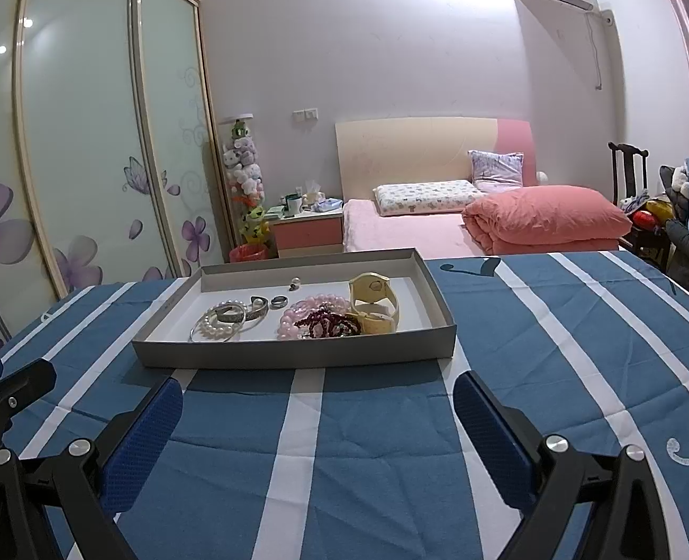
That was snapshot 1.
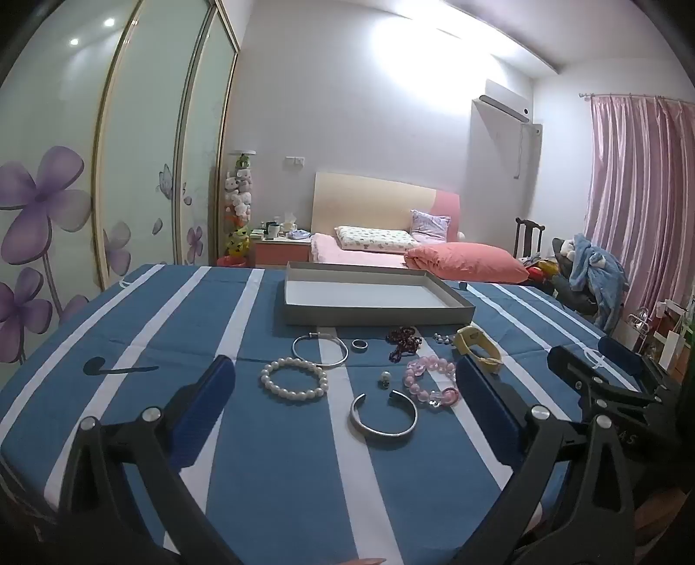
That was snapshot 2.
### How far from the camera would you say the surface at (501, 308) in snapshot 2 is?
Roughly 53.7 cm.

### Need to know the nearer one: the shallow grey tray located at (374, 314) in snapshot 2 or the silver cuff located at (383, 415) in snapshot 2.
The silver cuff is in front.

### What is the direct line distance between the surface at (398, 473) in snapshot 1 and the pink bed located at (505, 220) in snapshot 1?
Roughly 113.5 cm in a straight line.

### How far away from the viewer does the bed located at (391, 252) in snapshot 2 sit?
It's about 209.6 cm away.

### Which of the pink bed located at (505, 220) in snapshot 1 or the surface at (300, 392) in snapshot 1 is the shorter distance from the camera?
It's the surface at (300, 392) in snapshot 1.

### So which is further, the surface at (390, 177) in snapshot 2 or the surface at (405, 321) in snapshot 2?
The surface at (390, 177) in snapshot 2 lies farther out.

